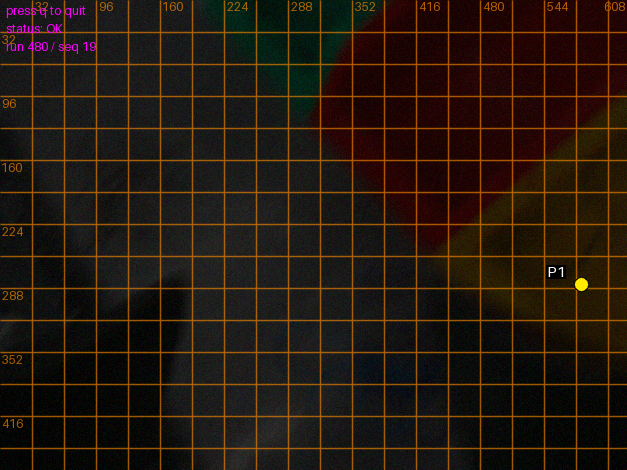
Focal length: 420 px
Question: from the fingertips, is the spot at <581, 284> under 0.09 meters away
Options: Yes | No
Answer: No

